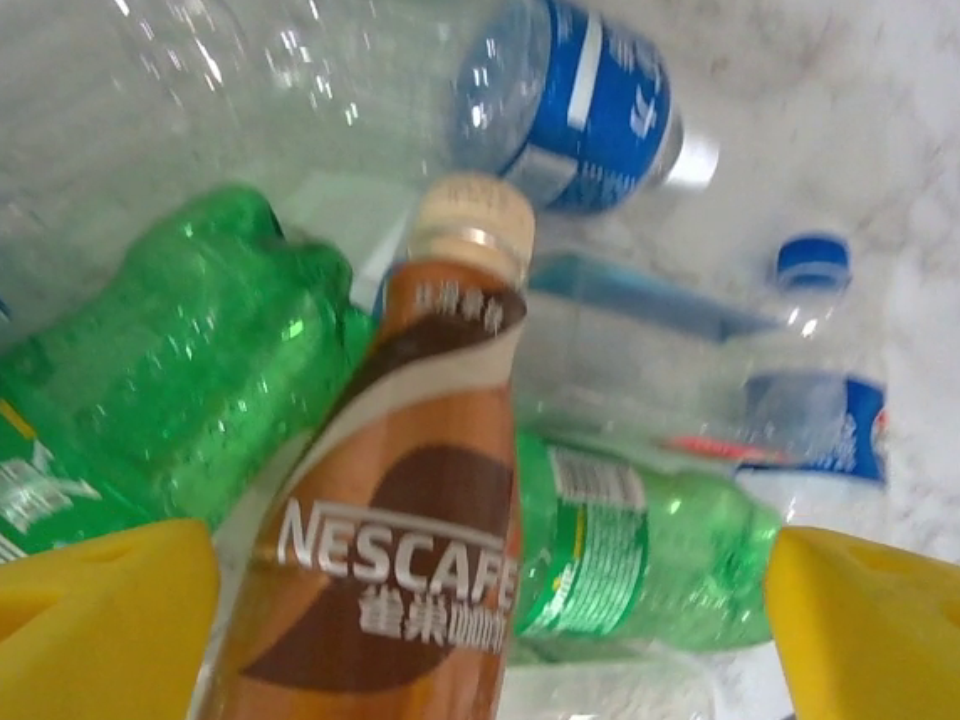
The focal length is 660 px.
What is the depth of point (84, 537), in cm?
12.2
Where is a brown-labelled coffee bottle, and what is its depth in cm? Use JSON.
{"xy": [365, 648], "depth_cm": 11.6}
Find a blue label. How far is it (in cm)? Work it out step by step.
Location: (593, 145)
Endpoints: (571, 211), (610, 26)
Span in the image = sqrt((610 - 571)**2 + (211 - 26)**2) = 189 px
Actual span ~ 5.5 cm
Depth = focal length * actual span / span in the image = 660 * 5.5 / 189 = 19.2 cm
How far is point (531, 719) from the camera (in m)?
0.24
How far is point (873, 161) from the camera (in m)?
0.37
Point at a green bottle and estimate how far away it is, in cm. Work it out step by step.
Location: (135, 415)
Endpoints: (64, 317), (226, 510)
Span in the image = sqrt((226 - 64)**2 + (510 - 317)**2) = 252 px
Actual span ~ 5.2 cm
Depth = focal length * actual span / span in the image = 660 * 5.2 / 252 = 13.6 cm
